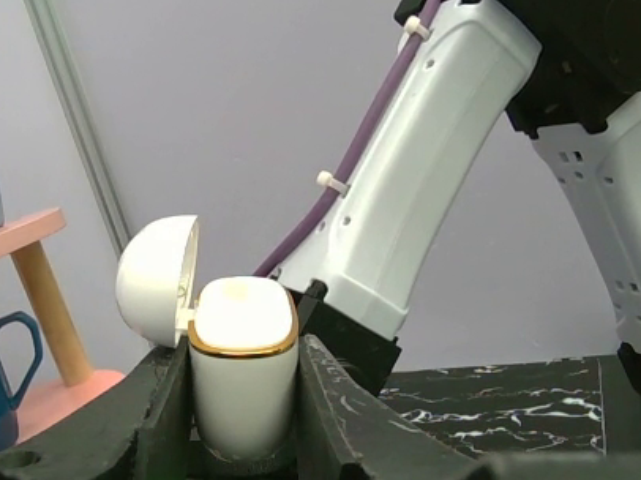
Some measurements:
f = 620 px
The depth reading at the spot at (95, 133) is 38.9 in.
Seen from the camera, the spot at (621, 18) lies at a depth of 13.6 in.
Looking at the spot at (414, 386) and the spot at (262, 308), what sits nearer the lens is the spot at (262, 308).
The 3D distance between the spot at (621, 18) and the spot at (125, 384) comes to 13.3 in.
